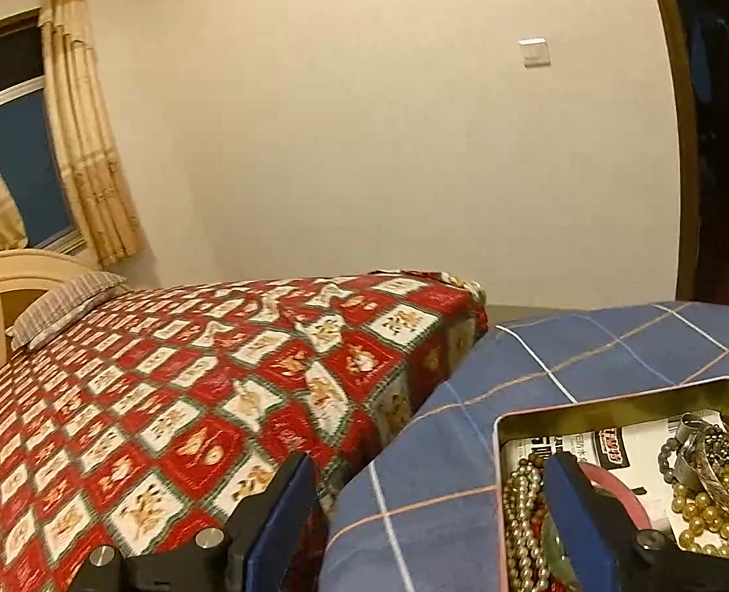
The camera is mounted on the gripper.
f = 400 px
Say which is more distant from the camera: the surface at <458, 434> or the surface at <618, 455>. surface at <458, 434>
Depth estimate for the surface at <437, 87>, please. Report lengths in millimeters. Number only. 1293
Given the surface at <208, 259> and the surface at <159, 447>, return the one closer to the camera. surface at <159, 447>
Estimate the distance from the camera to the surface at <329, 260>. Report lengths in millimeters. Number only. 1929
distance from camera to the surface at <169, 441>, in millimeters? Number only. 399
